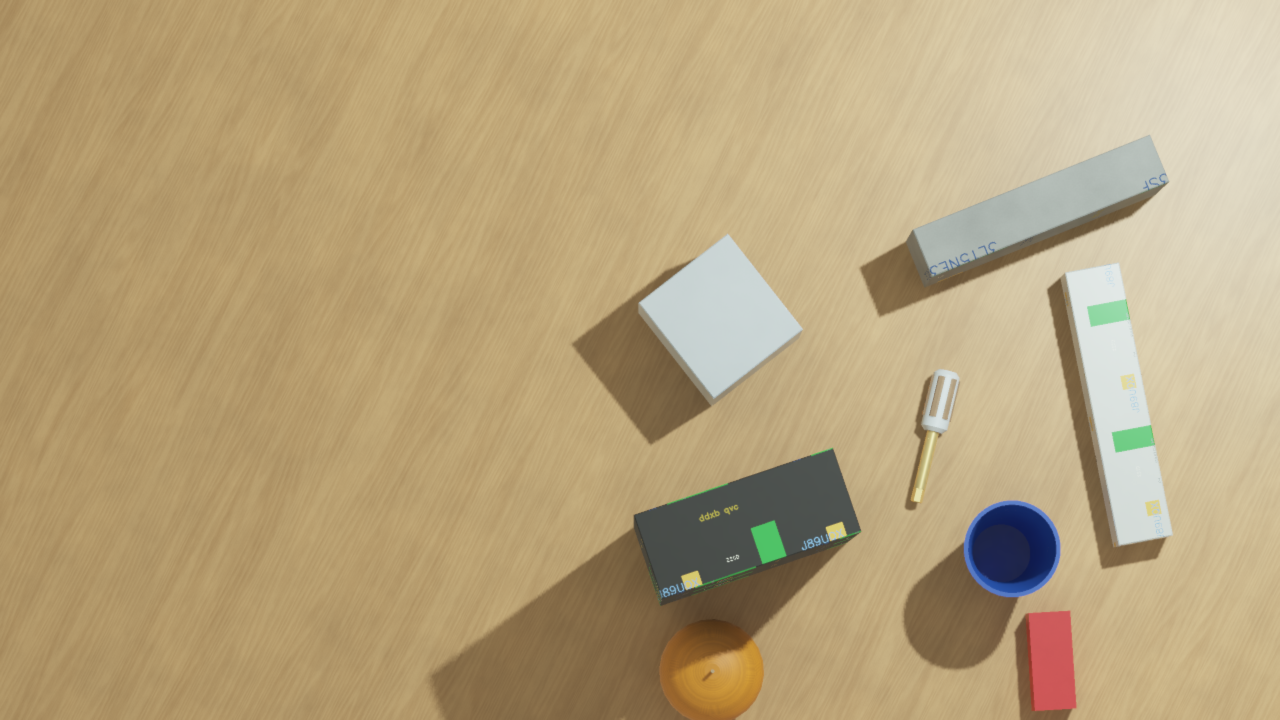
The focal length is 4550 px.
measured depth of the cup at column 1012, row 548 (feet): 10.9
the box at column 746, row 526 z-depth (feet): 10.2
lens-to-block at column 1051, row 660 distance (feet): 10.8
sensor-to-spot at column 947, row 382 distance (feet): 10.9
